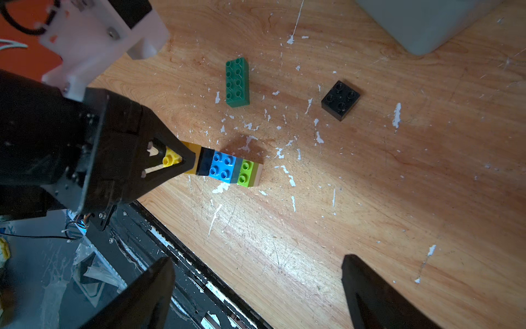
Query: Judged from the camera's view, is the sentence 'the square black brick at x=342, y=96 is not on the gripper's left' true or false?
Result: true
Query: Would the square black brick at x=342, y=96 have to move rightward in the image to sit directly above or below the dark green brick at x=238, y=95?
Result: no
